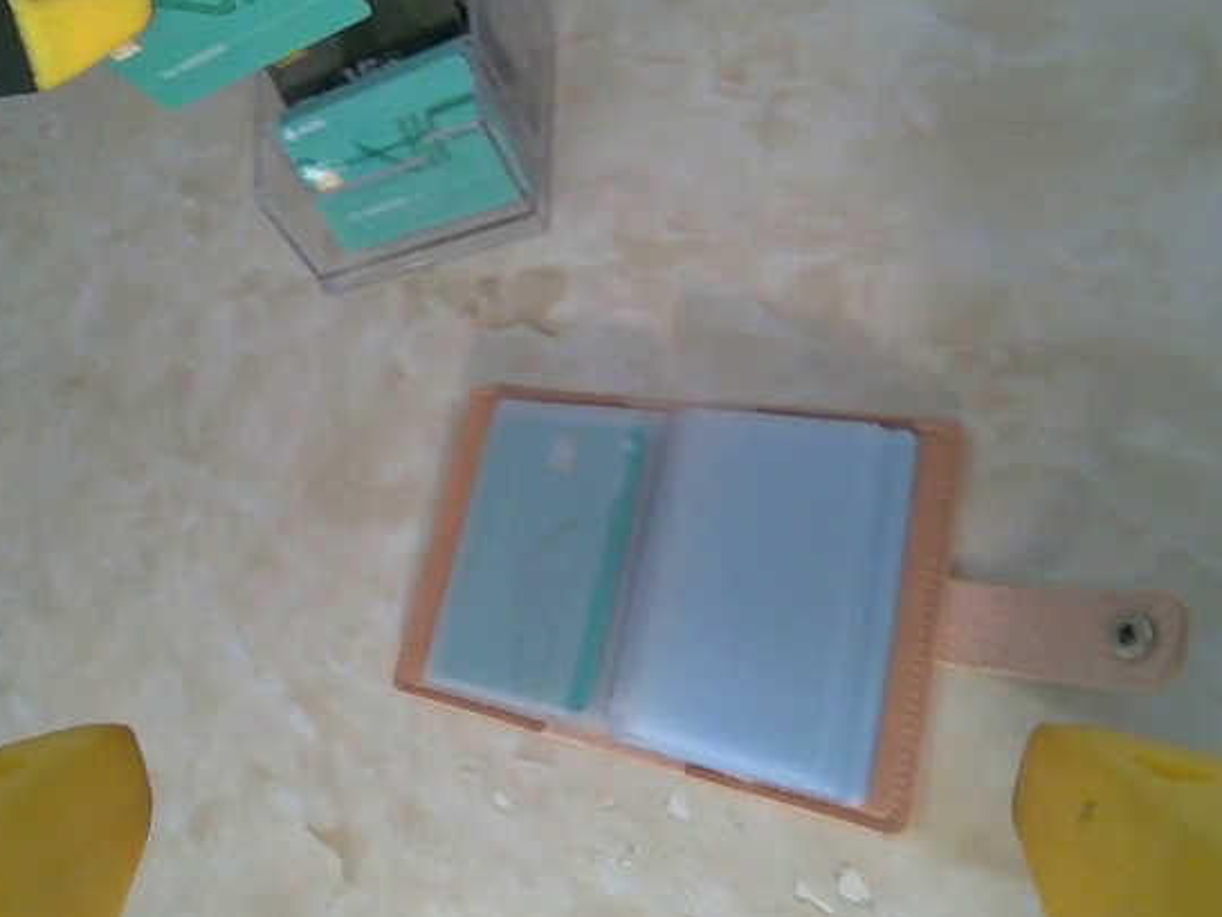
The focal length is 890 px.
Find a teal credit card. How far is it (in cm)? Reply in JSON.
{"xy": [535, 585], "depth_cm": 26.9}
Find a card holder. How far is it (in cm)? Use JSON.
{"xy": [704, 589], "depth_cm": 24.4}
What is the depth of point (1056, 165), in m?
0.247
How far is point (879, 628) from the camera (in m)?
0.220
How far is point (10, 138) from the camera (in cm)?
56.4
